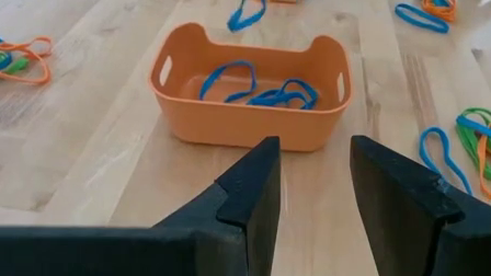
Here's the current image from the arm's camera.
remaining fingertip advance to the orange basket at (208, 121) = 14 cm
the orange basket lateral offset from jaws = Left by 6 cm
